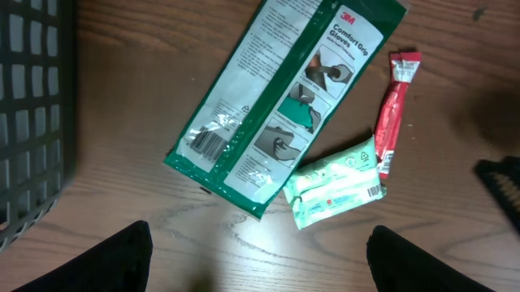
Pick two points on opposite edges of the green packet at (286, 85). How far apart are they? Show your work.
Actual size ≈ 13.2 cm
Opposite edges: (235, 49), (330, 117)
Size in pixels = √((330 - 235)² + (117 - 49)²) = 117 px
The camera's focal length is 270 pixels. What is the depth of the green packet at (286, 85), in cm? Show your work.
Depth = focal length · actual size / size in pixels = 270 · 13.2 / 117 = 30.5 cm
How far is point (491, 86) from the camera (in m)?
0.322
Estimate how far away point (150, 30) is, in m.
0.291
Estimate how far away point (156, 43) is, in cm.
29.4
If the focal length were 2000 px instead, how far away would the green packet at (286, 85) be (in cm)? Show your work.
Depth = focal length · actual size / size in pixels = 2000 · 13.2 / 117 = 225.6 cm
